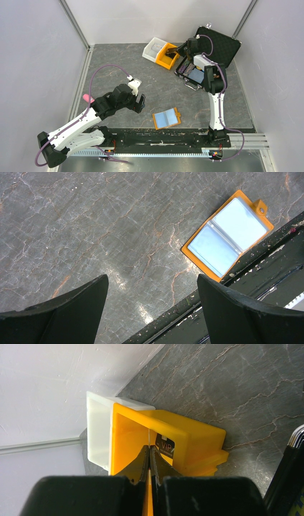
The black card near x=165, y=448 lies at roughly 22.5 cm from the camera.
Measured from the camera, the farther of the white bin near x=97, y=430 and pixel x=84, y=425 is pixel x=84, y=425.
The thin card near x=148, y=437 lies at roughly 22.7 cm from the camera.
Seen from the camera, pixel x=284, y=476 lies at a depth of 9.9 cm.
